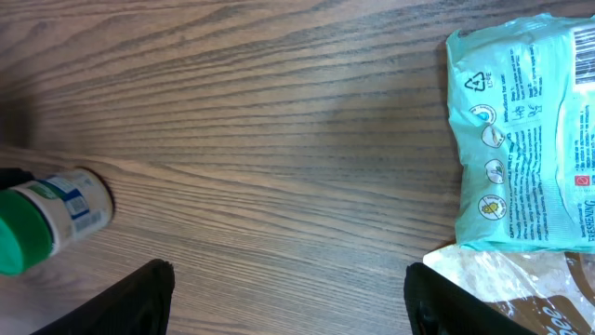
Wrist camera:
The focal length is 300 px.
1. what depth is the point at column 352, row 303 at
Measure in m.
Looks like 0.247 meters.
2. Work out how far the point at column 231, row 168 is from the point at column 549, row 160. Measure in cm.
About 20.1 centimeters apart.
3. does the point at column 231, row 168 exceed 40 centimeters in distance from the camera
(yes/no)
no
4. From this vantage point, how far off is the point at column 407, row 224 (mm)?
Approximately 210 millimeters.
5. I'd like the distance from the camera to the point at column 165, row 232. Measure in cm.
Depth: 29.0 centimeters.
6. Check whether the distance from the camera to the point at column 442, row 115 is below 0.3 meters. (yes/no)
yes
